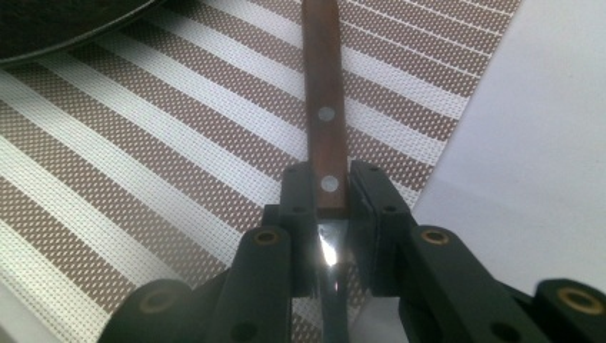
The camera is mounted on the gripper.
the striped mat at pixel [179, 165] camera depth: 11.8 cm
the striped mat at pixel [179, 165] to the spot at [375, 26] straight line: 10.2 cm
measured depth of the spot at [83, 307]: 10.2 cm
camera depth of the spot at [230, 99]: 12.8 cm
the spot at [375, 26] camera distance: 13.7 cm
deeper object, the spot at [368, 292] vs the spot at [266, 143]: the spot at [266, 143]
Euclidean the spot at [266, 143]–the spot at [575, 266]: 11.0 cm
